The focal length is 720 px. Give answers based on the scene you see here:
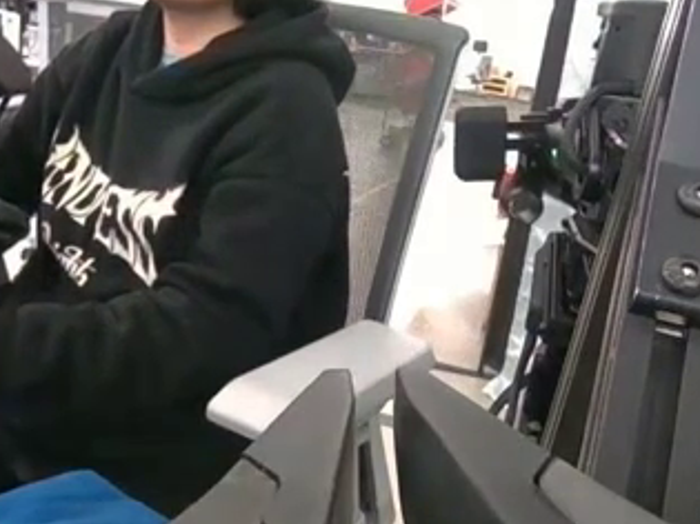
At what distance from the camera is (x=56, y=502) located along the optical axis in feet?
0.985

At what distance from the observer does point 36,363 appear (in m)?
0.454

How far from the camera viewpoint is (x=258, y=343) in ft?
1.653

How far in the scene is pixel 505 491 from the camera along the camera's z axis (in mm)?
68

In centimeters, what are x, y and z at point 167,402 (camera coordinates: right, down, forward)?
(-12.3, 9.5, 47.7)

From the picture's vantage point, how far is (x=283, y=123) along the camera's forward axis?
0.534 meters

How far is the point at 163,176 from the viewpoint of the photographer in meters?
0.548

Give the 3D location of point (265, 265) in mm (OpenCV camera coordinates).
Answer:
(-60, 3, 506)

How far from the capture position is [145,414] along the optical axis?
47.5 centimetres

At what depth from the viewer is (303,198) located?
20.79 inches

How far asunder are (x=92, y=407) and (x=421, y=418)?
0.424m

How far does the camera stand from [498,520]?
65 mm

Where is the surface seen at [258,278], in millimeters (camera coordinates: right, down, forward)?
(-64, 12, 503)
